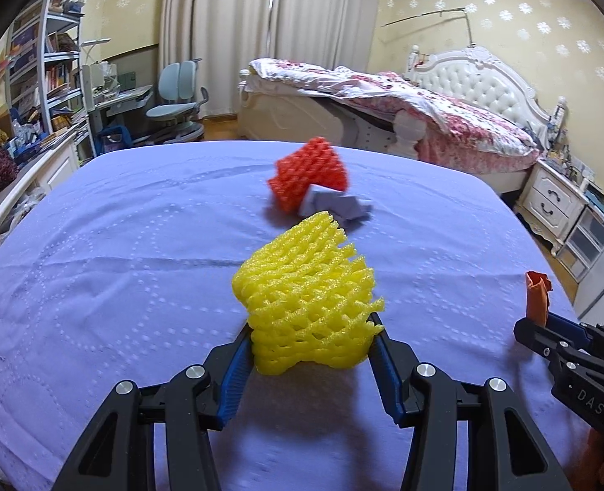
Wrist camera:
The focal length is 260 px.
Prompt: The bed at (412, 105): how much farther than the purple tablecloth at (122, 250)? Answer in a sentence.
Response: It's 32.7 cm deeper.

Prompt: The chair at (180, 101): how much farther than the crumpled purple paper at (337, 206)? Answer in a sentence.
Response: It's 167.8 cm deeper.

Prompt: Pixel (271, 83): how much farther than pixel (172, 328)? Answer in a sentence.
Response: It's 111.4 cm deeper.

Prompt: Pixel (305, 59): how much farther than pixel (462, 251)? Answer in a sentence.
Response: It's 213.9 cm deeper.

